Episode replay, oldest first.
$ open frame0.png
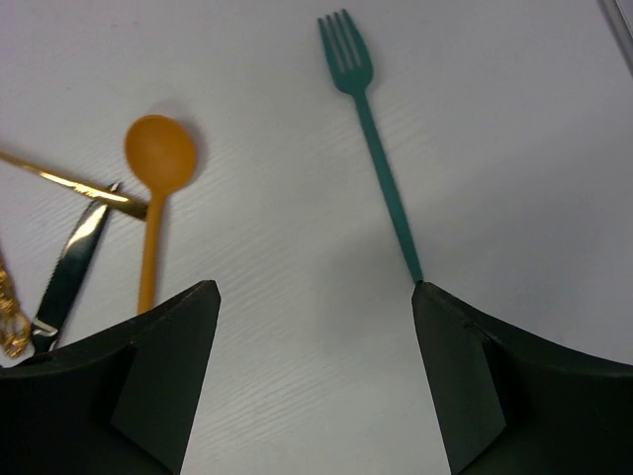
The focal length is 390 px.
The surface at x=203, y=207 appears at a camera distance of 23.5 centimeters.
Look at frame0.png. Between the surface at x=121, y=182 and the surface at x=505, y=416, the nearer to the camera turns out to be the surface at x=505, y=416.
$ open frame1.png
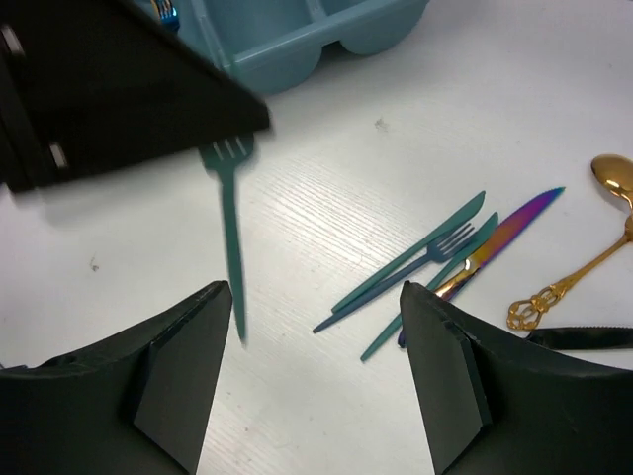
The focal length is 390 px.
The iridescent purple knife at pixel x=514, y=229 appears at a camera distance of 36.0 centimeters.
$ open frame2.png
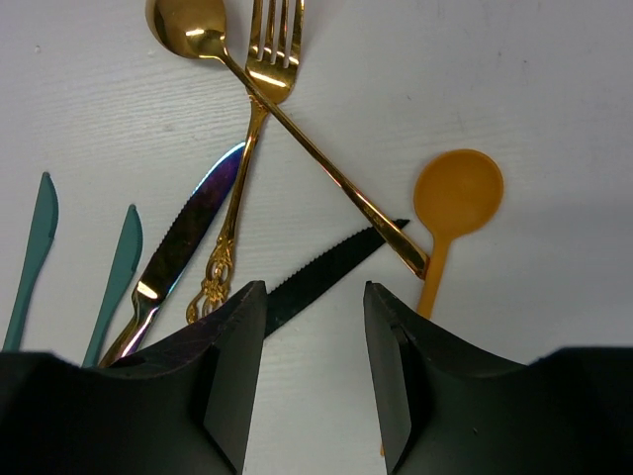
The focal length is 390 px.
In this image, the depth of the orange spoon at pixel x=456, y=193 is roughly 19.0 centimeters.
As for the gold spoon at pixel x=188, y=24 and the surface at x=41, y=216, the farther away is the surface at x=41, y=216.
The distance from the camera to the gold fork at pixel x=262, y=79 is 19.7 centimeters.
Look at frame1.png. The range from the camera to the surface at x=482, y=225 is 36.8 centimeters.
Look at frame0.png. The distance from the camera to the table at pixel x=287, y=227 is 23.5 centimeters.
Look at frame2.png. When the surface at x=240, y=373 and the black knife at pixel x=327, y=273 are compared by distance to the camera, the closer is the surface at x=240, y=373.
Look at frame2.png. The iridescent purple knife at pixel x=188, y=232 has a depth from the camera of 21.6 centimeters.
